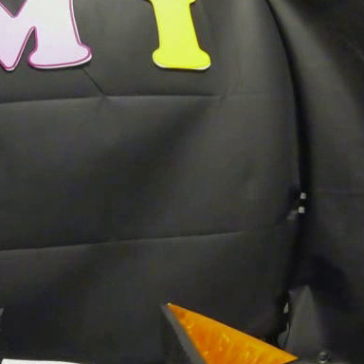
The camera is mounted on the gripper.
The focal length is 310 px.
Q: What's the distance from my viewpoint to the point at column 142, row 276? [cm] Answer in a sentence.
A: From where the picture was taken, the point at column 142, row 276 is about 72.2 cm away.
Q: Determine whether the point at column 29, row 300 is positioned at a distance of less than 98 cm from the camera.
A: yes
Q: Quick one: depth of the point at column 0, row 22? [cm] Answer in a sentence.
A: The point at column 0, row 22 appears at a camera distance of 57.6 cm.
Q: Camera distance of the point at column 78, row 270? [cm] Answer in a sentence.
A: The distance between the lens and the point at column 78, row 270 is 66.4 cm.
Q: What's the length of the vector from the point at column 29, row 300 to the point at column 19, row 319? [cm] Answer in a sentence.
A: The point at column 29, row 300 and the point at column 19, row 319 sit about 7.4 cm from each other.
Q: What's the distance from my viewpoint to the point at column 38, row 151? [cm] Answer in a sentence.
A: From where the picture was taken, the point at column 38, row 151 is about 62.6 cm away.
